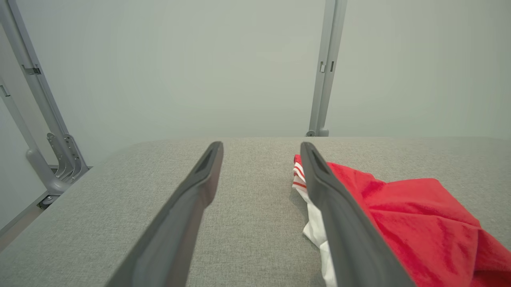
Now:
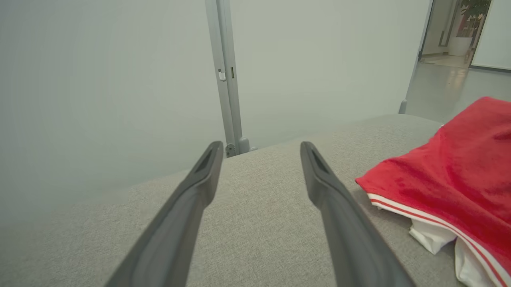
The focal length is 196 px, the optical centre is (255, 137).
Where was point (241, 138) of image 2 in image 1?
[322, 128]
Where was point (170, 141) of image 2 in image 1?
[264, 116]
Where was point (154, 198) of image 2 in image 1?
[264, 147]
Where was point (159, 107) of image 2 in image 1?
[263, 86]
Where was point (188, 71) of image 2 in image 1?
[295, 59]
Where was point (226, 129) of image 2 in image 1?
[312, 117]
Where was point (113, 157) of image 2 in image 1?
[220, 118]
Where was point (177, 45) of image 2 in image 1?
[292, 36]
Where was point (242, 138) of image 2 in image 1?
[324, 128]
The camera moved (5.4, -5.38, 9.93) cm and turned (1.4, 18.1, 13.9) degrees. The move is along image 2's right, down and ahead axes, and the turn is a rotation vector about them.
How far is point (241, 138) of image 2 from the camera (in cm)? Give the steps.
Match in image 1: (322, 128)
Lens distortion: small
Corrected for the turn = (322, 128) rotated by (-1.4, -18.1, -13.9) degrees = (255, 125)
Parallax in x = 255 - 241 = 14 px
Pixels from centre = 255 - 255 = 0 px
Depth = (focal length * move right - pixels from centre * move ahead) / parallax = (196 * 5.4 - 0 * 9.93) / 14 = (1058.4 - 0) / 14 = 1058.4 / 14 = 75.6 cm
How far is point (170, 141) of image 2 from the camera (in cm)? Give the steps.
Match in image 1: (264, 116)
Lens distortion: small
Corrected for the turn = (264, 116) rotated by (-1.4, -18.1, -13.9) degrees = (196, 126)
Parallax in x = 196 - 170 = 26 px
Pixels from centre = 196 - 255 = -59 px
Depth = (focal length * move right - pixels from centre * move ahead) / parallax = (196 * 5.4 - (-59) * 9.93) / 26 = (1058.4 - (-585.87)) / 26 = 1644.27 / 26 = 63.2 cm
